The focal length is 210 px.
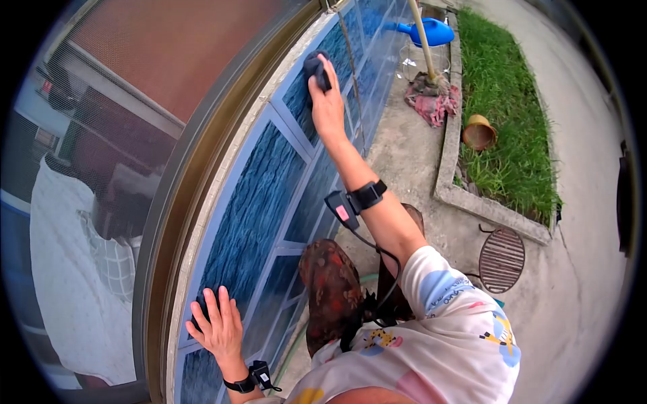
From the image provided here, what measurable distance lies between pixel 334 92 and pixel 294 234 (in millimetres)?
320

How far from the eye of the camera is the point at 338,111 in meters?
0.297

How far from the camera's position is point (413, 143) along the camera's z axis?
2.941 ft

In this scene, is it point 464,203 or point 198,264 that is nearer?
point 198,264

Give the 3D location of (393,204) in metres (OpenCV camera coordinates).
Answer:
(0.121, 0.000, 0.316)

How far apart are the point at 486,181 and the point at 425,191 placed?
302 mm

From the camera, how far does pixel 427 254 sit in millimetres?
262

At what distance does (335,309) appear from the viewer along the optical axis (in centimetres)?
45.6

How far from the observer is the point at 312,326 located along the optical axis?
0.456 meters

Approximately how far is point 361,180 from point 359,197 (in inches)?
1.14

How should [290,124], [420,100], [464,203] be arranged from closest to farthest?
[290,124] < [464,203] < [420,100]

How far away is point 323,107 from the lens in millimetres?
285

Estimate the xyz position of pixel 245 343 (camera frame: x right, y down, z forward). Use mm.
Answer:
(-183, 355, 420)

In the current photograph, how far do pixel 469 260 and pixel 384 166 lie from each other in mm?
600

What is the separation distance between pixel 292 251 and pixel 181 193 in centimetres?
33.6

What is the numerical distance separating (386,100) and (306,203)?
33.24 inches

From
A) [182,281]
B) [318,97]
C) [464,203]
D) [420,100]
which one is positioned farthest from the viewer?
[420,100]

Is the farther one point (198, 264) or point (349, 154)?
point (349, 154)

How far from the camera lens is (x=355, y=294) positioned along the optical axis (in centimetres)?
49.6

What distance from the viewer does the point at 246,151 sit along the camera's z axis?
0.250 m

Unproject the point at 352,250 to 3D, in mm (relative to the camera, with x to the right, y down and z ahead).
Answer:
(153, 204, 891)

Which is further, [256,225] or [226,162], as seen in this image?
[256,225]

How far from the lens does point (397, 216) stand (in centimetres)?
31.2
